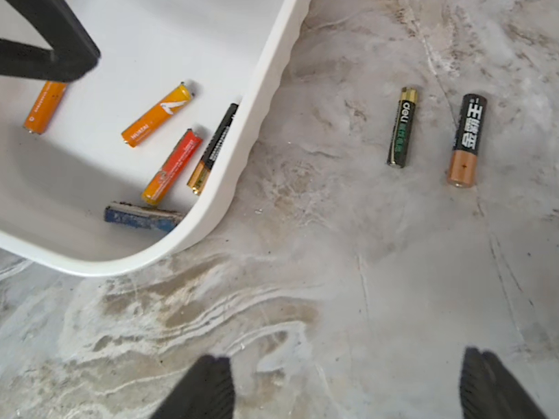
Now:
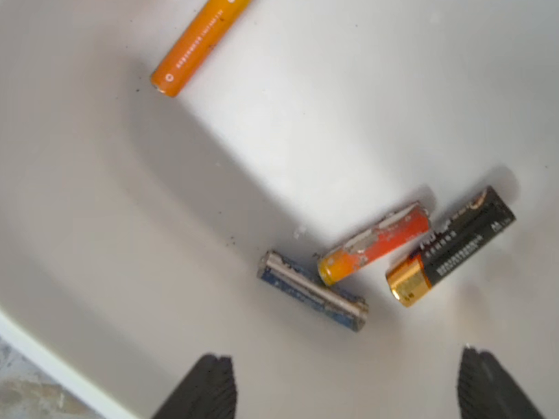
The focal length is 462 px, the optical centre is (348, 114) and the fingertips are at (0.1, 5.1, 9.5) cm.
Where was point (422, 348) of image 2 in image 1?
[210, 208]
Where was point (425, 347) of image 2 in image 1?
[211, 207]
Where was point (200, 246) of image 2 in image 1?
[67, 217]
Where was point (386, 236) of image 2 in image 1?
[176, 155]
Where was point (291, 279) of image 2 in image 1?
[126, 209]
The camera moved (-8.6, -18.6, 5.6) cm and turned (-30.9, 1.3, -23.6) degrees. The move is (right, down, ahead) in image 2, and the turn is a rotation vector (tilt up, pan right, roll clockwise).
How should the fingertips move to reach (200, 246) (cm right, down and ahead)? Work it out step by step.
Match in image 1: (67, 217)
Lens distortion: small
Without the rotation = (67, 217) rotated by (30.9, -1.3, 23.6) degrees = (59, -175)
Parallax in y = -175 - 246 = -421 px
Pixels from centre = -175 - 114 = -289 px
Depth = (focal length * move down - pixels from centre * move ahead) / parallax = (462 * (-18.6) - (-289) * 5.6) / (-421) = (-8593.2 - (-1618.4)) / (-421) = -6974.8 / (-421) = 16.6 cm
Right of the camera: about -5.3 cm
Down from the camera: about 4.4 cm
From the fingertips = (right, down, depth) - fingertips = (-5.3, 4.4, 16.6) - (0.1, 5.1, 9.5) = (-5.4, -0.7, 7.1) cm
Would closing now pinch that exact spot? no
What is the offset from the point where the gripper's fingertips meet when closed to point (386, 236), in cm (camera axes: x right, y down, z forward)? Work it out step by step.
Match in image 1: (176, 155)
Lens distortion: small
Without the rotation = (176, 155) rotated by (30.9, -1.3, 23.6) degrees = (191, -196)
Parallax in y = -196 - 236 = -432 px
Pixels from centre = -196 - 114 = -310 px
Depth = (focal length * move down - pixels from centre * move ahead) / parallax = (462 * (-18.6) - (-310) * 5.6) / (-432) = (-8593.2 - (-1736)) / (-432) = -6857.2 / (-432) = 15.9 cm
Right of the camera: about 1.3 cm
Down from the camera: about 3.9 cm
From the fingertips = (right, down, depth) - fingertips = (1.3, 3.9, 15.9) - (0.1, 5.1, 9.5) = (1.2, -1.2, 6.4) cm
Would closing now pinch that exact spot? no
